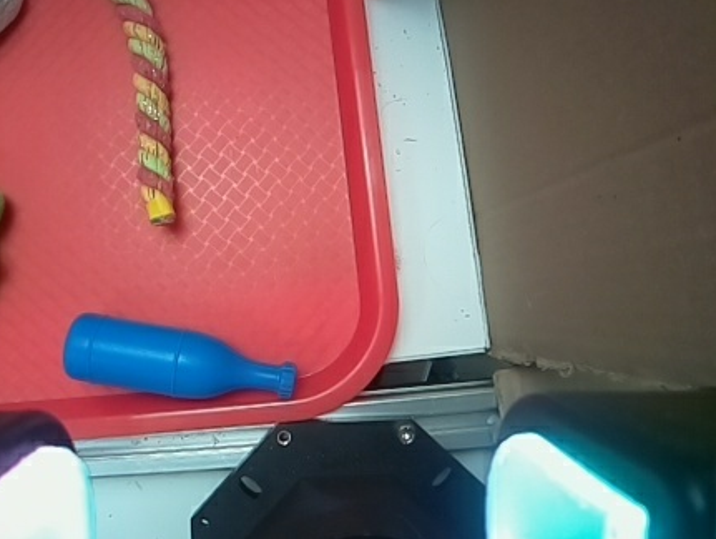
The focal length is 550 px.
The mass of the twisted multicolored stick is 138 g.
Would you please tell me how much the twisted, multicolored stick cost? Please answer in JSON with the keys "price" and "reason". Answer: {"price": null, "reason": "The photo does not show what it cost, so I cannot tell"}
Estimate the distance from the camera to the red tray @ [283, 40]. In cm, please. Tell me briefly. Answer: The depth of the red tray @ [283, 40] is 28.9 cm.
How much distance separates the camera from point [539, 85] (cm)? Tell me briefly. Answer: The picture puts point [539, 85] at a depth of 21.9 cm.
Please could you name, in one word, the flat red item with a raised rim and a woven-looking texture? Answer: Tray
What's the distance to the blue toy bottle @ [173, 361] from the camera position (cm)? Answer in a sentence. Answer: The range from the camera to the blue toy bottle @ [173, 361] is 25.1 cm.
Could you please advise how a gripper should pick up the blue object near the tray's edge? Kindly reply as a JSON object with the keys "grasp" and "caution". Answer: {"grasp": "Close the fingers gently across the wide body, at right angles to its length", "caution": "It is lying on its side and may roll, and the raised rim is close by, so approach from above"}
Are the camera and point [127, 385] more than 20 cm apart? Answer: yes
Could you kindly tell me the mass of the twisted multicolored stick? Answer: The twisted multicolored stick has a mass of 138 g.
